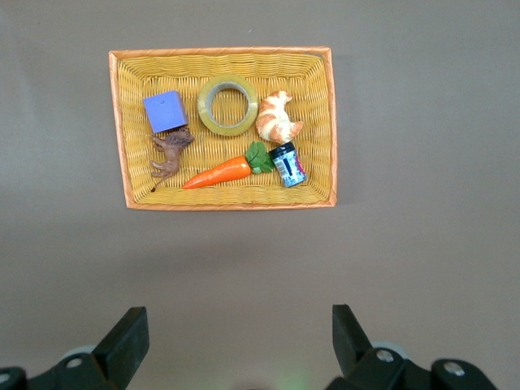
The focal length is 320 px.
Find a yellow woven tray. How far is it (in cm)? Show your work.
Pixel: (301, 71)
Endpoints: (116, 132), (336, 126)
Size in the image = √((336 - 116)² + (132 - 126)²) = 220 px
Actual size ≈ 39.5 cm
Distance from the camera = focal length · actual size / size in the image = 320 · 39.5 / 220 = 57.5 cm
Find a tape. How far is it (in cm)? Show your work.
Pixel: (223, 81)
Endpoints: (227, 74), (227, 135)
Size in the image = 135 - 74 = 61 px
Actual size ≈ 10.9 cm
Distance from the camera = focal length · actual size / size in the image = 320 · 10.9 / 61 = 57.2 cm
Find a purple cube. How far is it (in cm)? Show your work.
Pixel: (165, 107)
Endpoints: (160, 94), (171, 128)
Size in the image = √((171 - 160)² + (128 - 94)²) = 36 px
Actual size ≈ 6.2 cm
Distance from the camera = focal length · actual size / size in the image = 320 · 6.2 / 36 = 55.1 cm
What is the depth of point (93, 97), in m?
0.621
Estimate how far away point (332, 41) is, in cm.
60.8
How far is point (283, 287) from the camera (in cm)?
66.8
